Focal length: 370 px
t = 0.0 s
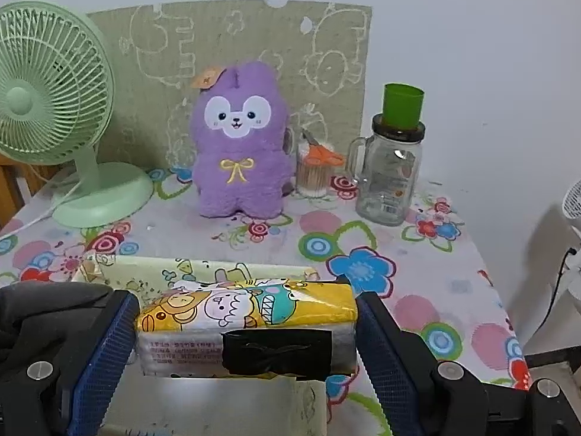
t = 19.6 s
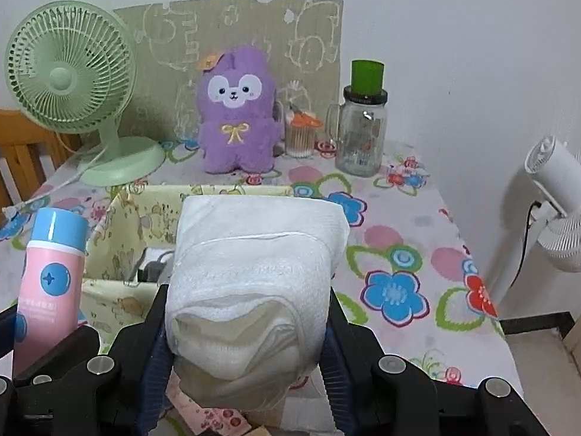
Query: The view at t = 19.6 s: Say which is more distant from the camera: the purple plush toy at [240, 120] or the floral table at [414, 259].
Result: The farther one is the purple plush toy.
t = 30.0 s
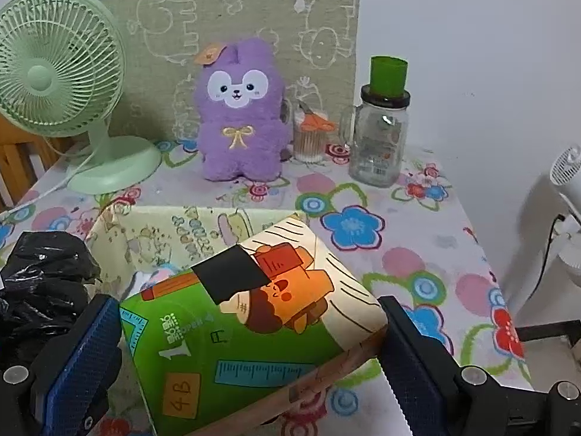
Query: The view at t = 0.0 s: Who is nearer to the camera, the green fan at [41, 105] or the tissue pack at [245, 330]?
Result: That's the tissue pack.
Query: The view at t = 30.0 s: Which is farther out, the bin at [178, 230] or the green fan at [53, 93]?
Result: It's the green fan.
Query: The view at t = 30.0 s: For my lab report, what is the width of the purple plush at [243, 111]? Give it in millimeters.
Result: Somewhere near 128 mm.
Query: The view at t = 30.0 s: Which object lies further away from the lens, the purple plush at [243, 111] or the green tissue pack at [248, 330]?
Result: The purple plush is deeper.
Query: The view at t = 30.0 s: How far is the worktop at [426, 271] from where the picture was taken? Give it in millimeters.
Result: Looks like 382 mm.
